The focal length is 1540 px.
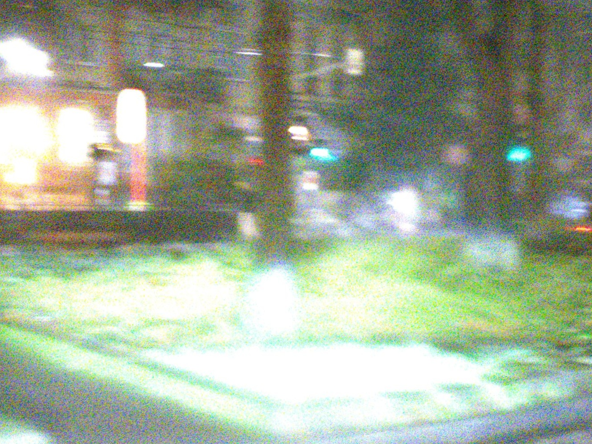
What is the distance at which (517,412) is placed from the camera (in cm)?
1041

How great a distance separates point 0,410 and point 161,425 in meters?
1.05

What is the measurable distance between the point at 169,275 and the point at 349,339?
259 cm

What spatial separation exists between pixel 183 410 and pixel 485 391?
2.05m

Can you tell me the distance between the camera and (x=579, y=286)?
16.6 metres

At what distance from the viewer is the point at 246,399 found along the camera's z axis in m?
9.98

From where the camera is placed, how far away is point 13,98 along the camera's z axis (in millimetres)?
59445

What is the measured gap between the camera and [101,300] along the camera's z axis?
44.2ft

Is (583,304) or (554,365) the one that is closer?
(554,365)

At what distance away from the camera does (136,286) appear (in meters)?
14.1

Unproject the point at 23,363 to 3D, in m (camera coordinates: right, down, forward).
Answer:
(-2.23, 1.15, 12.56)

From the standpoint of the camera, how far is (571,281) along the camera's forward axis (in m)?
16.6

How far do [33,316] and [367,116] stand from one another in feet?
190

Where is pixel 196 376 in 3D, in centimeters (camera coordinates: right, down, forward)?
(-70, 107, 1074)

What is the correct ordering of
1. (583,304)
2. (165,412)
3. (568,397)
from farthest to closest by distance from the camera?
(583,304) > (568,397) > (165,412)

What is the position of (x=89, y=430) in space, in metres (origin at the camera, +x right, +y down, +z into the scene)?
(-1.24, 1.24, 9.18)

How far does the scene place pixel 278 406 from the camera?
9.87 m

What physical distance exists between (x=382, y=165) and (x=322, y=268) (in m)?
53.8

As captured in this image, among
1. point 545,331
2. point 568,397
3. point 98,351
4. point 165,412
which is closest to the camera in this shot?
point 165,412

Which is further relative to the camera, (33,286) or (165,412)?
(33,286)

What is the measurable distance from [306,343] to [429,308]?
184 centimetres

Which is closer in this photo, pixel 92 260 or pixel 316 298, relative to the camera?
pixel 316 298

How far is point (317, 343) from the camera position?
12617mm
